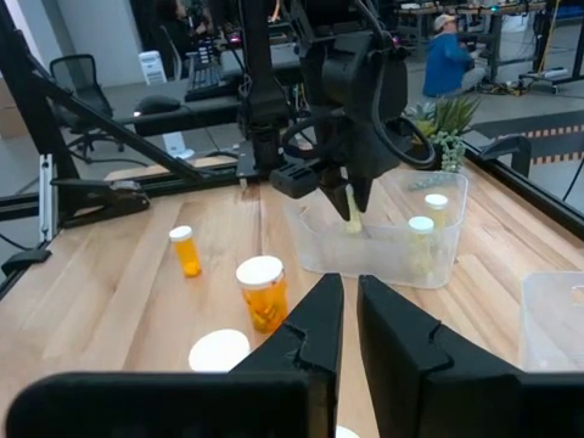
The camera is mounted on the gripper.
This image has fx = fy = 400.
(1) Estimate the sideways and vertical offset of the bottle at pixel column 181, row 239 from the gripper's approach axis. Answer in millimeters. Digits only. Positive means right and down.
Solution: (-170, 128)
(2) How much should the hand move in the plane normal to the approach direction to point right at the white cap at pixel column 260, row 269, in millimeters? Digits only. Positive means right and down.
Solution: (-63, 117)
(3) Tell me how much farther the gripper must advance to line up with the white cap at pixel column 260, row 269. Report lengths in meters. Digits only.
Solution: 0.24
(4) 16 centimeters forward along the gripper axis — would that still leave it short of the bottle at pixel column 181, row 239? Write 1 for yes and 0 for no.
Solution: 1
